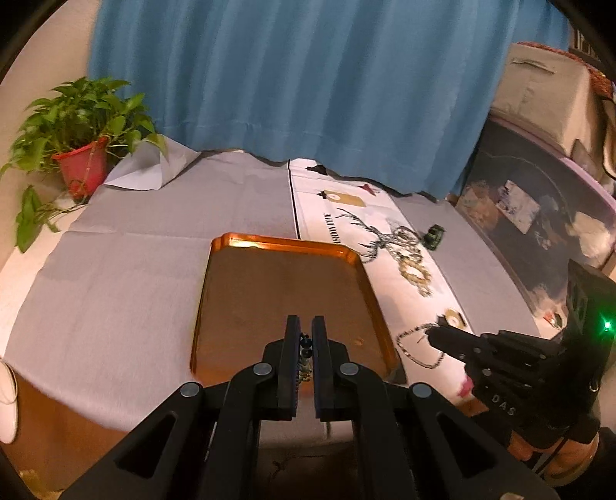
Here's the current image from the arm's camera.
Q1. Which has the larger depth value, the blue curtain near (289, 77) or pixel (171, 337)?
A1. the blue curtain near (289, 77)

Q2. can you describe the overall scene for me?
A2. A gripper reaches over a table with a grey cover and a white printed cloth running along it. A brown tray with a shiny copper-coloured rim sits in the middle, with some beaded or chain-like jewellery to its right. There's a leafy potted plant on the left and a blue curtain behind.

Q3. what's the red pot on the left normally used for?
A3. It's for holding soil and growing a plant.

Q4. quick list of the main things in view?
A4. tray, potted plant, curtain, printed cloth, jewellery, gripper, storage boxes

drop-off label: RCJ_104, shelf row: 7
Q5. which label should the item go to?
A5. RCJ_104

